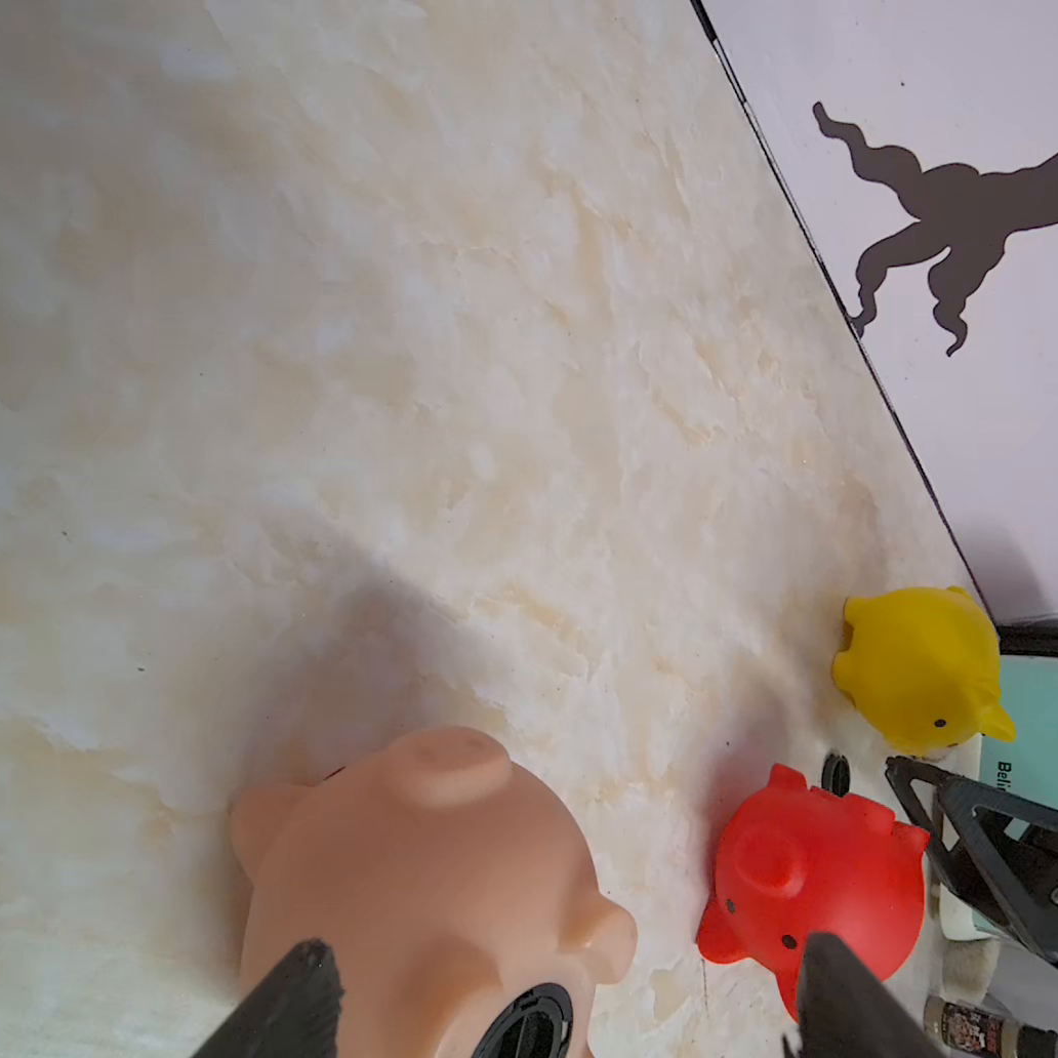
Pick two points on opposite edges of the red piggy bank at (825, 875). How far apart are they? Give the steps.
Physical size ~ 10.1 cm
Endpoints: (768, 969), (872, 801)
Size in pixels = sqrt((872 - 768)**2 + (969 - 801)**2) = 198 px
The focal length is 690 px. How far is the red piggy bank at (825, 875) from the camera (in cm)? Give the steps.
Depth = focal length * physical size / size in pixels = 690 * 10.1 / 198 = 35.2 cm
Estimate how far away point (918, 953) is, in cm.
66.0
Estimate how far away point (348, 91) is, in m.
0.253
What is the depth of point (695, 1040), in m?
0.403
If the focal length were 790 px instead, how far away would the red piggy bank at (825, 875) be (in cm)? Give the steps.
Depth = focal length * physical size / size in pixels = 790 * 10.1 / 198 = 40.3 cm
